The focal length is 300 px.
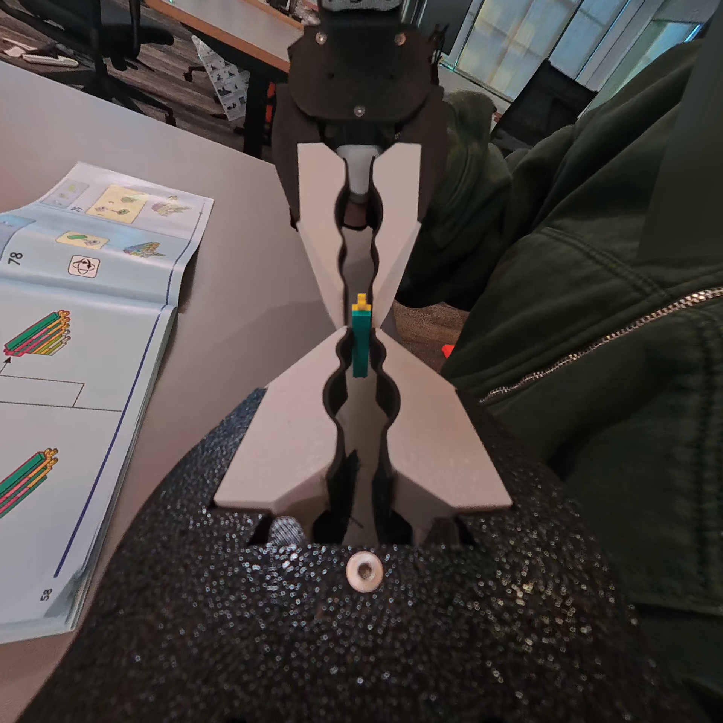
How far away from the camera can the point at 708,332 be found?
12.7 centimetres

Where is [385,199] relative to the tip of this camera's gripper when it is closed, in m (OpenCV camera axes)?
(0.012, -0.070, 0.008)

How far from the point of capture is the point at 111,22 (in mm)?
1302

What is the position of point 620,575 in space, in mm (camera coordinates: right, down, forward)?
(98, 81, 115)

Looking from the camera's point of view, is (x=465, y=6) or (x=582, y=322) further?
(x=465, y=6)

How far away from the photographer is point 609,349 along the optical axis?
159 mm

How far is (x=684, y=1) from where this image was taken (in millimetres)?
3990

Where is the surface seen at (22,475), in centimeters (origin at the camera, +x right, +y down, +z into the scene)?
(-16.2, 5.4, 14.5)

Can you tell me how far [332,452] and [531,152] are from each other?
340 millimetres

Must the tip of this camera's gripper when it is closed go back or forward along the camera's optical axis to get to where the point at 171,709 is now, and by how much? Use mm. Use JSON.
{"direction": "back", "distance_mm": 115}

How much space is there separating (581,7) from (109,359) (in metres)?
7.477

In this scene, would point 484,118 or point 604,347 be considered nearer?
point 604,347

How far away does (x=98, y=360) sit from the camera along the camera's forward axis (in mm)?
190

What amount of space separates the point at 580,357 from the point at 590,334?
16 mm

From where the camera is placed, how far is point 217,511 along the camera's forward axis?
6.3cm

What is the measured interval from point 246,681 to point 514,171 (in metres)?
0.370

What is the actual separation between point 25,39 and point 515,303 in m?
3.448

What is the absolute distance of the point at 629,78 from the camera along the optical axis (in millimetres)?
4331

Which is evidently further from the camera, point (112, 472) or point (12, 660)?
point (112, 472)

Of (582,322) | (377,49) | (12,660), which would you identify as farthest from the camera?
(582,322)

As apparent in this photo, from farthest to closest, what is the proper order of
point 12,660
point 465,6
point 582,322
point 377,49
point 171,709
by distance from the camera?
point 465,6 → point 582,322 → point 377,49 → point 12,660 → point 171,709

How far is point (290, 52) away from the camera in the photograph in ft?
0.513

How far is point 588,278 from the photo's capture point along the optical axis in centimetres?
18.9

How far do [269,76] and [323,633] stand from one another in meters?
1.713

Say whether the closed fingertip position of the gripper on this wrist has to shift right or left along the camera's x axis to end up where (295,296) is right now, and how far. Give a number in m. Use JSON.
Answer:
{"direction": "left", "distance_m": 0.066}

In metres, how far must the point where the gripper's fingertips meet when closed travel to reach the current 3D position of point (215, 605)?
0.121

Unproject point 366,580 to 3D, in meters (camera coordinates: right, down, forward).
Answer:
(0.001, 0.038, 0.053)
